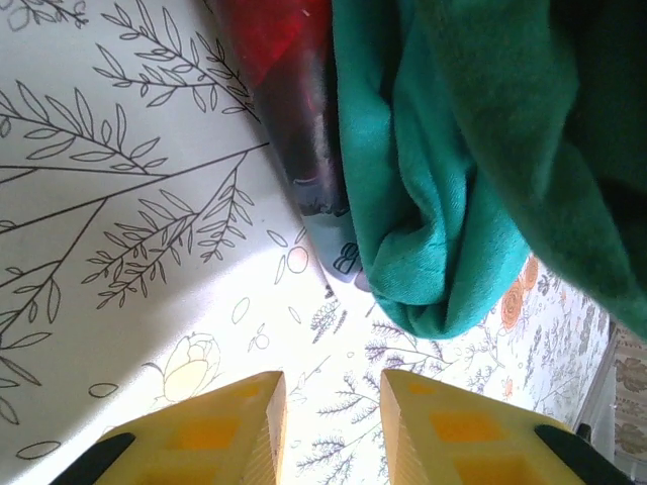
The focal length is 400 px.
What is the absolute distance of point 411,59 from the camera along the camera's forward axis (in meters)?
0.079

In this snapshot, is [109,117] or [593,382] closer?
[109,117]

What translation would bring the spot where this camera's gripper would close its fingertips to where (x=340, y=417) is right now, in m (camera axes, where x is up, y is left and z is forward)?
(-0.034, -0.003, 0.060)

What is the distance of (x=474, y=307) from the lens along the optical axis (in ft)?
0.313

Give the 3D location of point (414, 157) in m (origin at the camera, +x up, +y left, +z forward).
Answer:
(0.019, -0.019, 0.087)

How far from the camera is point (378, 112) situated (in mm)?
89

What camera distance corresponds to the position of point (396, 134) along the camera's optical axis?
8.9cm

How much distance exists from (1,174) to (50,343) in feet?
0.117

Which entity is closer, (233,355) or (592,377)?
(233,355)

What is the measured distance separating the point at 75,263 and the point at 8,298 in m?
0.013

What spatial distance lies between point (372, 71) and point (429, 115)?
0.054 ft

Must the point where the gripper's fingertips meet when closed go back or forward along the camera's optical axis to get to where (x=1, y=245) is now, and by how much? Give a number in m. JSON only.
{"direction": "back", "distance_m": 0.018}

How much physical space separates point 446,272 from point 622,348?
708 millimetres

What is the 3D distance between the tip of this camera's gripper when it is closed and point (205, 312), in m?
0.041

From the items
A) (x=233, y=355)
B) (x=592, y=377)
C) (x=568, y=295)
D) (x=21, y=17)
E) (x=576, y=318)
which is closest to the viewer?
(x=21, y=17)

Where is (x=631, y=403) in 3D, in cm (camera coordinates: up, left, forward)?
(-26.5, -50.2, 64.3)

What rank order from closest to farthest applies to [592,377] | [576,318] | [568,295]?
[568,295]
[576,318]
[592,377]

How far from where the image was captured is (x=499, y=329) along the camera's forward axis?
0.870 ft

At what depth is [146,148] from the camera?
3.68 inches

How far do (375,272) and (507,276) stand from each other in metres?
0.032

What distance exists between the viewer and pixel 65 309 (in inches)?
3.33

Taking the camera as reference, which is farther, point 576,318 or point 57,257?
point 576,318

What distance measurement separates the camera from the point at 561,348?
0.386 meters

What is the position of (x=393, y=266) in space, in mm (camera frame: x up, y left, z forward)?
(-6, -17, 100)

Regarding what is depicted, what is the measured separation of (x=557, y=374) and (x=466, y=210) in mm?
383

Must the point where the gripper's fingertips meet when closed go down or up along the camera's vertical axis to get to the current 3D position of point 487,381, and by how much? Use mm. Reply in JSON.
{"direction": "down", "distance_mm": 57}

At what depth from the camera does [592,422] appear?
543 millimetres
